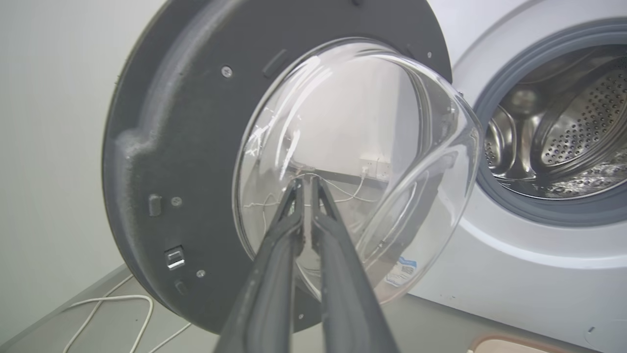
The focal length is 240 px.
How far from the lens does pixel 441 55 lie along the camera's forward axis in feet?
1.04

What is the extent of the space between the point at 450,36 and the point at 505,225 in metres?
0.38

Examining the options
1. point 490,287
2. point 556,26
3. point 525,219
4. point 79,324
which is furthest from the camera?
point 79,324

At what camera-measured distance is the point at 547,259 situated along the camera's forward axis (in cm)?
45.4

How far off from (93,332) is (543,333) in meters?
1.13

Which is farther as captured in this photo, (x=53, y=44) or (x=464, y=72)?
(x=53, y=44)

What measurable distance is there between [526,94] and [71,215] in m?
1.32

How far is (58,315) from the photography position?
0.67 meters

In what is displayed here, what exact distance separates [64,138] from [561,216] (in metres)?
1.12

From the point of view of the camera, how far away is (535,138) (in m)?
0.69

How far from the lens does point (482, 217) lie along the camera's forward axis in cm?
49.3

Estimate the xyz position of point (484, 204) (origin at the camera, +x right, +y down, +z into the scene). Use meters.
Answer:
(0.351, 0.070, 0.484)

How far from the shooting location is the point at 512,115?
2.294 feet

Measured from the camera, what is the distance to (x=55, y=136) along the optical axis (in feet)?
1.91

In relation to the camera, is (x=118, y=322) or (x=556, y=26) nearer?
(x=556, y=26)

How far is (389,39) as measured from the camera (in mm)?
237

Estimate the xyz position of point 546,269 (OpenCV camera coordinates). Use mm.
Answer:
(465, 197, 456)
